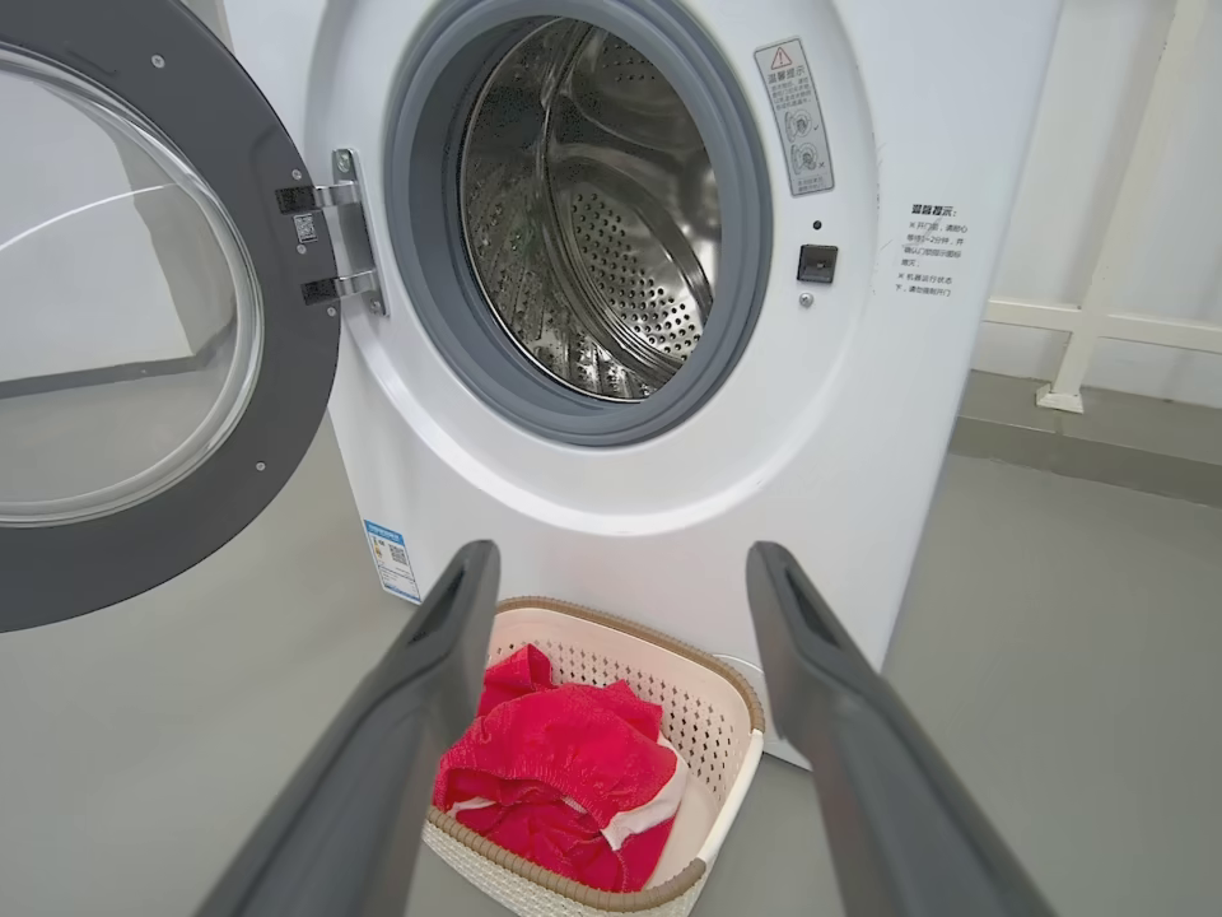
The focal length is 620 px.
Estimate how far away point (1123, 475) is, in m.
1.033
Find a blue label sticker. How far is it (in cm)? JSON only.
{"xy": [390, 559], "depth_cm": 79.2}
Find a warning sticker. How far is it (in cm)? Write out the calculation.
Pixel: (793, 113)
Opposite edges: (777, 43), (816, 192)
Size in pixels = sqrt((816 - 777)^2 + (192 - 43)^2) = 154 px
True size: about 8.4 cm
Depth = focal length * true size / size in pixels = 620 * 8.4 / 154 = 33.8 cm
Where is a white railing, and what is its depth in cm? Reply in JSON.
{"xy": [1190, 331], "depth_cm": 101.6}
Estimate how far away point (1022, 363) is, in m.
1.225
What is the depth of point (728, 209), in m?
0.399
